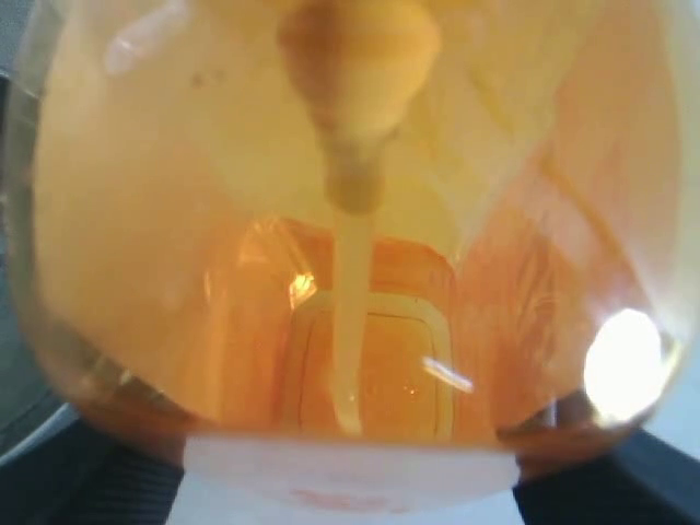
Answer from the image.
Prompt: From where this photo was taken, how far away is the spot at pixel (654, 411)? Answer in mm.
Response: about 313 millimeters

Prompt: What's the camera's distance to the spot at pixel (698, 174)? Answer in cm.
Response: about 36 centimeters

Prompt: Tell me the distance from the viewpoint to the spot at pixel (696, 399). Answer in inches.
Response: about 13 inches

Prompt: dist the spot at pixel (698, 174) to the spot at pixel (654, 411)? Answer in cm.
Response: about 16 centimeters

